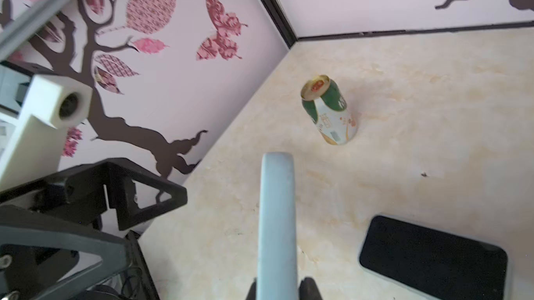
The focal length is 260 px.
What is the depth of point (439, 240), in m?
0.31
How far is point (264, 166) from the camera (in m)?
0.09
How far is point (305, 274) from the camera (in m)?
0.38
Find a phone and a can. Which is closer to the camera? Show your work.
Phone: at (454, 267), depth ≈ 28.6 cm
Can: at (323, 103), depth ≈ 42.1 cm
Compare the depths: 28.6 < 42.1
Closer to the camera: phone
